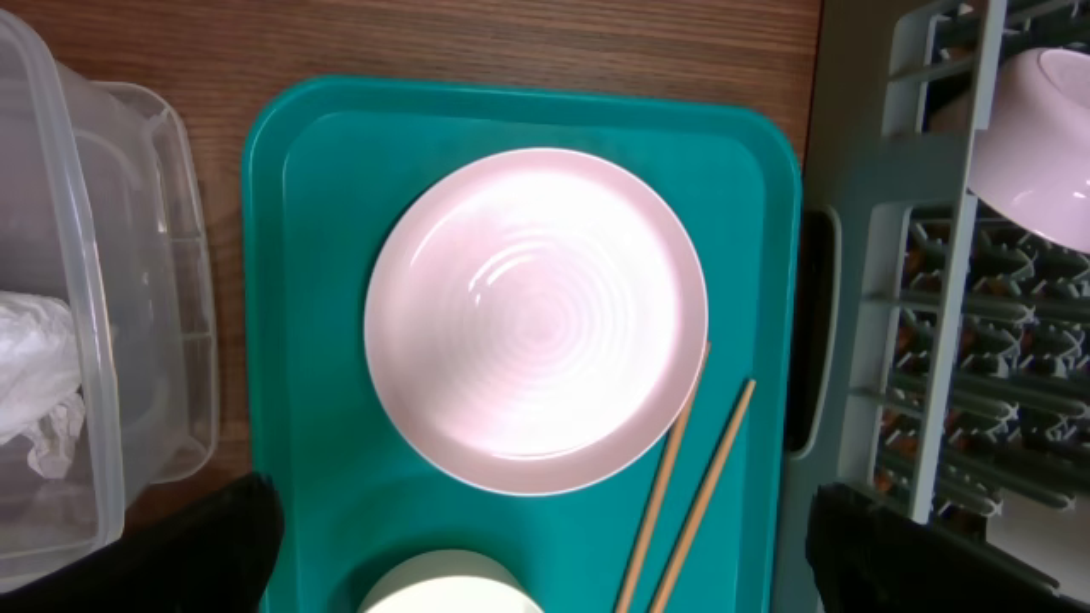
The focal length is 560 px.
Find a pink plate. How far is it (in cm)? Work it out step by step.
Location: (535, 312)
Edges: (412, 444), (659, 198)
Size in the image = sqrt((659 - 412)**2 + (444 - 198)**2) = 349 px
Physical size ~ 18.6 cm
Depth = focal length * physical size / size in the image = 560 * 18.6 / 349 = 29.8 cm
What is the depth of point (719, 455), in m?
0.35
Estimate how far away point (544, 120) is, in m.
0.30
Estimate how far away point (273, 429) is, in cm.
28.1
